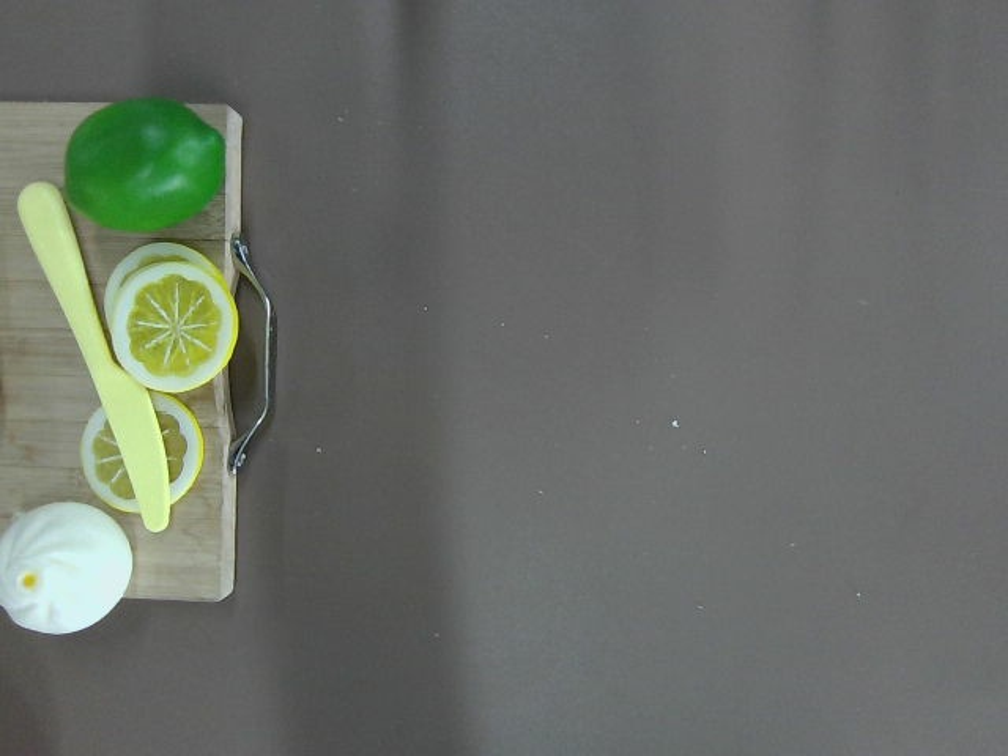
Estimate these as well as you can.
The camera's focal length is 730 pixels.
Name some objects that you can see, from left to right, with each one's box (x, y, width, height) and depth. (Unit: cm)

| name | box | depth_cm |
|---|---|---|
| wooden cutting board | [0, 102, 243, 498] | 35.1 |
| white bun | [0, 502, 132, 133] | 31.8 |
| yellow knife | [17, 181, 153, 351] | 34.1 |
| lemon slice | [80, 392, 125, 121] | 34.6 |
| lemon slice | [104, 241, 120, 82] | 33.9 |
| lemon slice | [109, 261, 129, 131] | 33.2 |

